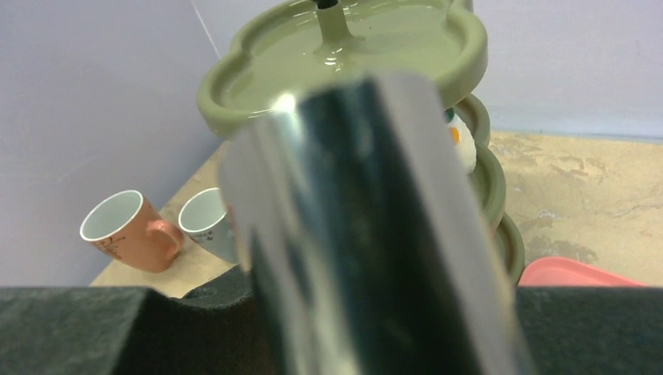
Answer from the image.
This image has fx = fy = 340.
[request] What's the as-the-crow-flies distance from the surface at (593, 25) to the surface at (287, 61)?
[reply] Taking depth into account, the surface at (593, 25) and the surface at (287, 61) are 0.371m apart.
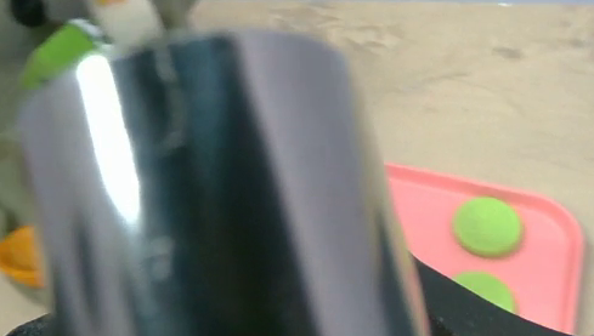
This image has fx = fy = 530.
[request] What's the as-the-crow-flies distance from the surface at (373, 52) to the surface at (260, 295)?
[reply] Taking depth into account, the surface at (373, 52) and the surface at (260, 295) are 0.438m apart.
